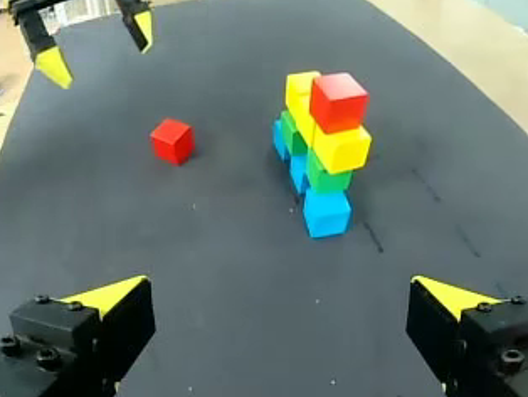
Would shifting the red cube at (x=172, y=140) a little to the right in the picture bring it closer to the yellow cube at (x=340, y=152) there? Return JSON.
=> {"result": "yes"}
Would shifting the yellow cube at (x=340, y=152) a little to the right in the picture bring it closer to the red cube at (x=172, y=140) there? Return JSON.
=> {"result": "no"}
